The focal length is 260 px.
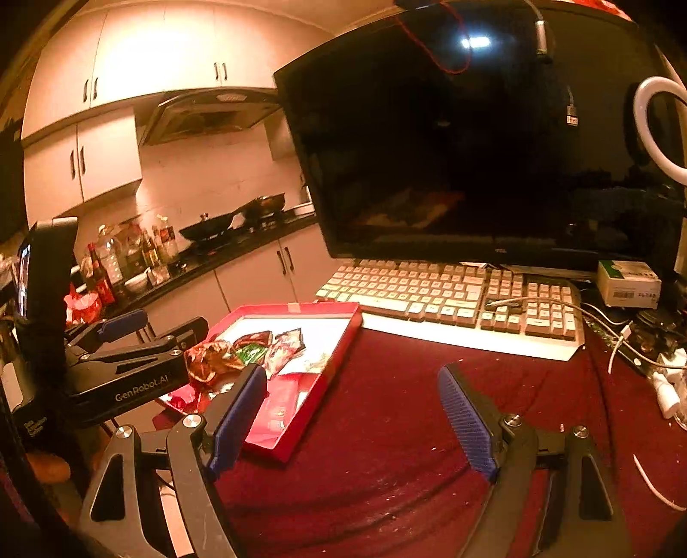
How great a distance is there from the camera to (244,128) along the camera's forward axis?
1.502 m

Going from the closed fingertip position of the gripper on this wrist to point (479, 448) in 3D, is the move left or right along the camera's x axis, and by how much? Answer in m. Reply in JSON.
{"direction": "right", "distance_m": 0.041}

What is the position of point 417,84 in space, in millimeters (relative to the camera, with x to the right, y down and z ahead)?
(98, -312, 290)

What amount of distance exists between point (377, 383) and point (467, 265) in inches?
10.27

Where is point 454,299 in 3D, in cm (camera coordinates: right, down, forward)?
(15.1, 0.5, 36.8)

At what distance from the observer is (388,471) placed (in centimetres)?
18.7

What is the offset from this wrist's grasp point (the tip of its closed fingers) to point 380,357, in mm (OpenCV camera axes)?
(37, 41, 200)

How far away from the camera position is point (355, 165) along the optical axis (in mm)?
431

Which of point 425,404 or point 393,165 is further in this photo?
point 393,165

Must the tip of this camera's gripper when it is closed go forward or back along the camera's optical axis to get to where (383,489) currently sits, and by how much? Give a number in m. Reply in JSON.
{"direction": "forward", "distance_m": 0.043}

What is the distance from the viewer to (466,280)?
387 mm

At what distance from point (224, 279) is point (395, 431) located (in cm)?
102.9

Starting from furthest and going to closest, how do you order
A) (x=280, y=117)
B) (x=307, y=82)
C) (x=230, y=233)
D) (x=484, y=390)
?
(x=280, y=117) → (x=230, y=233) → (x=307, y=82) → (x=484, y=390)

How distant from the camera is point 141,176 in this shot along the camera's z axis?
83.2 centimetres

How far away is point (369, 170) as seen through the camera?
16.67 inches

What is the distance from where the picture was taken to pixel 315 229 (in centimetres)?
147.5

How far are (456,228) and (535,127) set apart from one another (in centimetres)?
21.5

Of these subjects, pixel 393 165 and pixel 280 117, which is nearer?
pixel 393 165

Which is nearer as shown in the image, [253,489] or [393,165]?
[253,489]

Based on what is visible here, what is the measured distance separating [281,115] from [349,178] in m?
1.588

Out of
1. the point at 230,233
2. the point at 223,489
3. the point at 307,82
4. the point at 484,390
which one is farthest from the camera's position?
the point at 230,233

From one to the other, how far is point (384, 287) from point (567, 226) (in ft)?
1.050

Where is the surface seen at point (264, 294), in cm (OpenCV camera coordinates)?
(-41.1, -0.9, 122.9)

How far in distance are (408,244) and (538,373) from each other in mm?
312

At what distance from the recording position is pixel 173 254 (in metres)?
1.065

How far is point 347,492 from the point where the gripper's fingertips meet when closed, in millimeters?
132

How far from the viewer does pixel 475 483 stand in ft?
0.507
